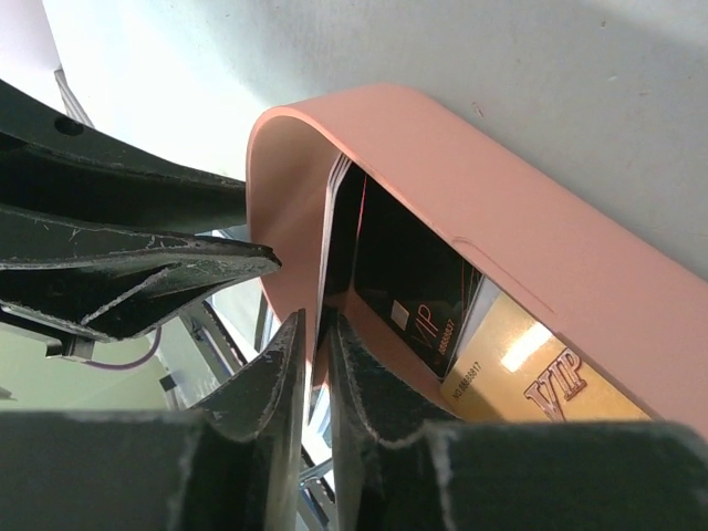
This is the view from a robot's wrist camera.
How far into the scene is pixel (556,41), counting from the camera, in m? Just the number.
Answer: 0.109
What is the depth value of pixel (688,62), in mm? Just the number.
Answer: 93
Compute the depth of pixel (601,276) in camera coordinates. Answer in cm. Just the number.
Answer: 8.7
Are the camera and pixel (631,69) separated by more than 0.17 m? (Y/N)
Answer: N
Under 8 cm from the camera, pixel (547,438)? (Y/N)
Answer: Y
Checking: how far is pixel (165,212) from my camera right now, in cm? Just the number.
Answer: 18.5
